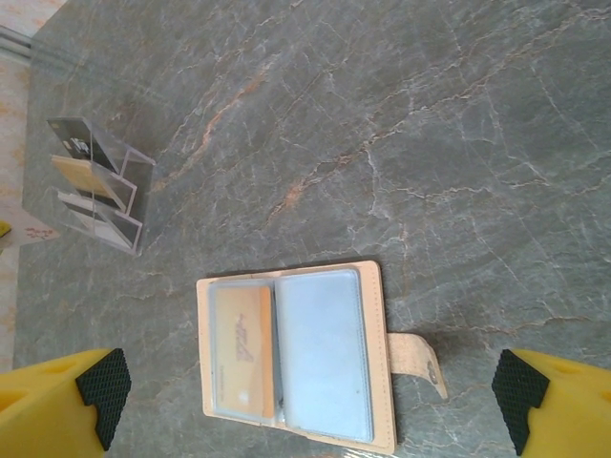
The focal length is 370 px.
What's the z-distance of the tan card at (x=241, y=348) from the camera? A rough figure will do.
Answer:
That's 0.26 metres.
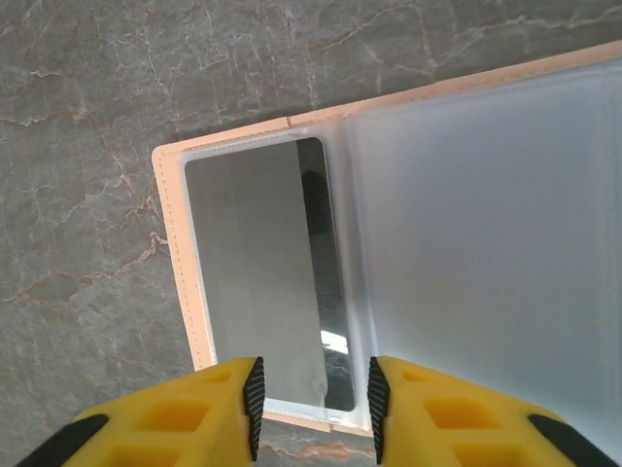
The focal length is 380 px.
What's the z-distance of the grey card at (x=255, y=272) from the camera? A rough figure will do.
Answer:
That's 0.13 metres.
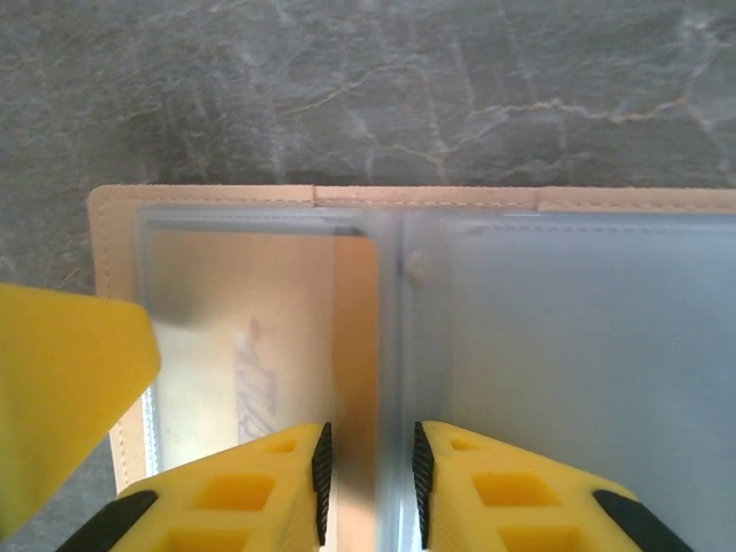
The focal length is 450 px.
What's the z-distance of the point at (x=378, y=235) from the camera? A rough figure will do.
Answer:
That's 0.09 metres.
